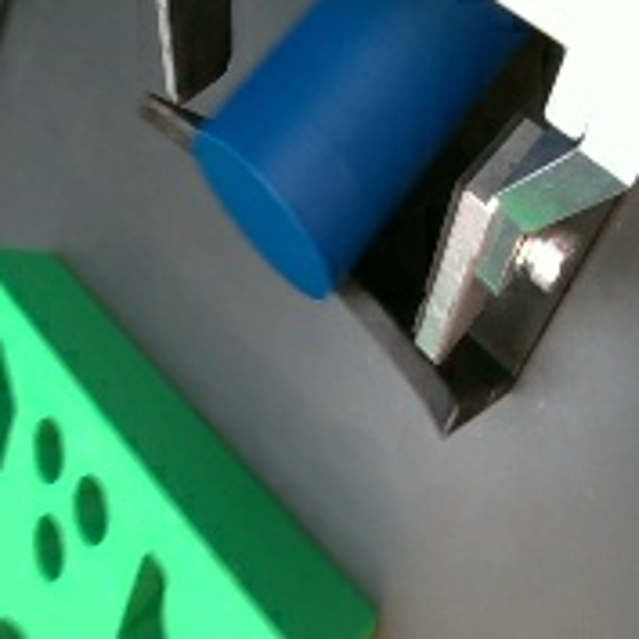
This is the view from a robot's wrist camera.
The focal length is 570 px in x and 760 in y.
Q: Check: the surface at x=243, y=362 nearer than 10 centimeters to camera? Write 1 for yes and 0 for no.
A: 0
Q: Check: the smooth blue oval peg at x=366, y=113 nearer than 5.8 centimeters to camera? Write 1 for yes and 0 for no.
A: 0
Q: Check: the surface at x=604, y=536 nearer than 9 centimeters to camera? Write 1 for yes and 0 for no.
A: 0
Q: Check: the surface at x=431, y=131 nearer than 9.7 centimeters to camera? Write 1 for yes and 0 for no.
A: 0
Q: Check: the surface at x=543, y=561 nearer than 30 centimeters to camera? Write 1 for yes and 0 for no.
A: 1
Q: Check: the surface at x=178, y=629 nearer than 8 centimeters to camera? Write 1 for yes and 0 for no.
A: 0
